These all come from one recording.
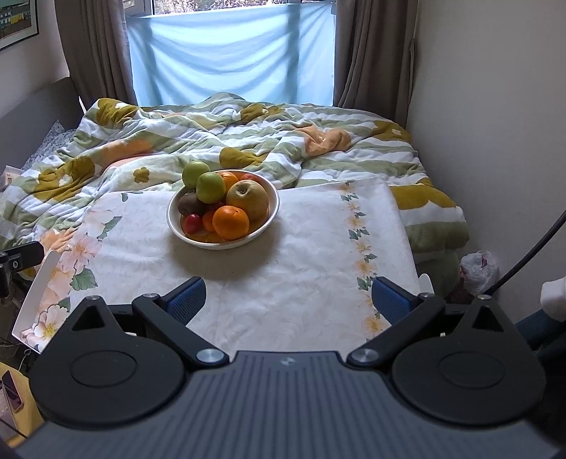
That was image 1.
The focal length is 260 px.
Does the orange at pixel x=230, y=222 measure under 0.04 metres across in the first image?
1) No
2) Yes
1) No

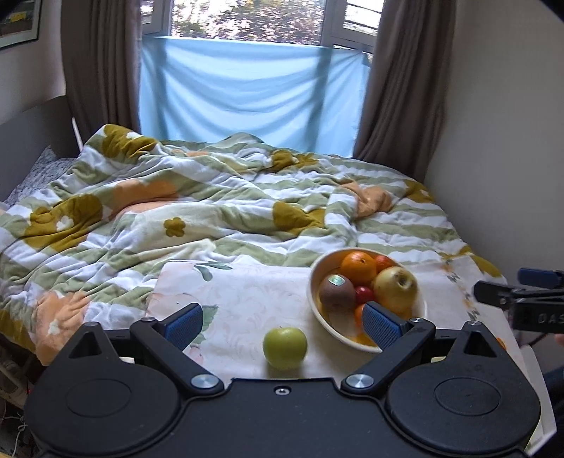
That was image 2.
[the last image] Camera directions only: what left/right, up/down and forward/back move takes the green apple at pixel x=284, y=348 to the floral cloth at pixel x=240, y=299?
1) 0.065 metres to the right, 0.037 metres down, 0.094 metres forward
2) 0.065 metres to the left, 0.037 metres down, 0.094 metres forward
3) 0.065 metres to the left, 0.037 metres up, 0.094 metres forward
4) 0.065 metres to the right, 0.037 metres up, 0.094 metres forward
3) 0.065 metres to the left, 0.037 metres up, 0.094 metres forward

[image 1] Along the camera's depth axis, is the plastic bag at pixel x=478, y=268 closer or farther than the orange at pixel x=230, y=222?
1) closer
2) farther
2) farther

